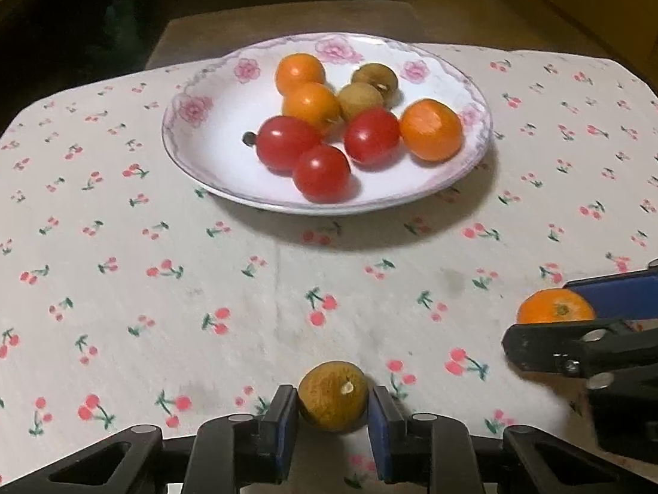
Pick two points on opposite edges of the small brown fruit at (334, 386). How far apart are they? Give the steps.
Real size ~ 2.5 cm
Edge pixels: (326, 431), (340, 361)
Apparent size = sqrt((340 - 326)**2 + (431 - 361)**2) = 71 px
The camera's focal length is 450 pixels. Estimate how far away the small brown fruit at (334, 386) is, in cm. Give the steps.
Distance = focal length * real size / apparent size = 450 * 2.5 / 71 = 15.8 cm
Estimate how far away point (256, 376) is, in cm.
18.0
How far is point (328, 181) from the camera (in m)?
0.208
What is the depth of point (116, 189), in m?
0.242
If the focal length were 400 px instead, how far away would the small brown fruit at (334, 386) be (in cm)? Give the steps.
Distance = focal length * real size / apparent size = 400 * 2.5 / 71 = 14.1 cm
